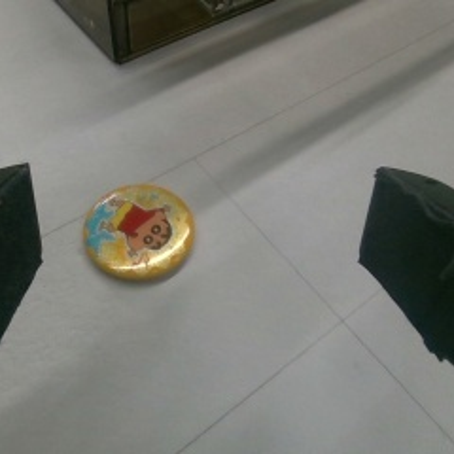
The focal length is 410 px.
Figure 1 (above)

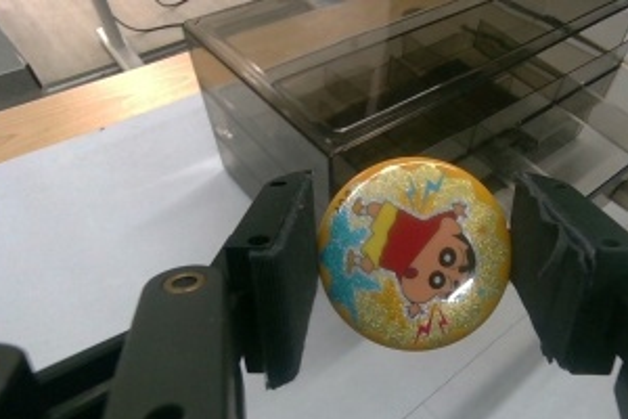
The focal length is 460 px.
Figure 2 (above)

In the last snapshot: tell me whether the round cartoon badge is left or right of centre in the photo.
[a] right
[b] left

[a] right

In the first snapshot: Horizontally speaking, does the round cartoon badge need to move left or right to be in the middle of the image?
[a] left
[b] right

[b] right

